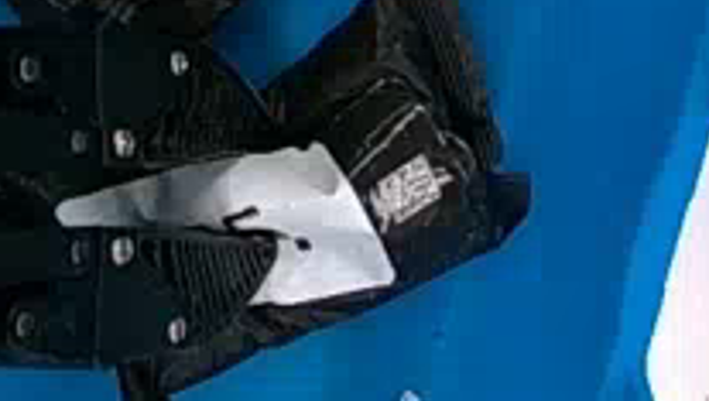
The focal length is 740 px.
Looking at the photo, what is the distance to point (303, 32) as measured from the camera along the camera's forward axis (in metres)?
0.23

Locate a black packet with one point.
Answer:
(416,131)

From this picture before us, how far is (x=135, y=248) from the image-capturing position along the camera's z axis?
16.8 cm

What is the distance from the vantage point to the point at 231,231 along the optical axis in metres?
0.20

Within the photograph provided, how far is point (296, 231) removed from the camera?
8.21 inches

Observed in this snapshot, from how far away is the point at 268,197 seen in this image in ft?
0.67
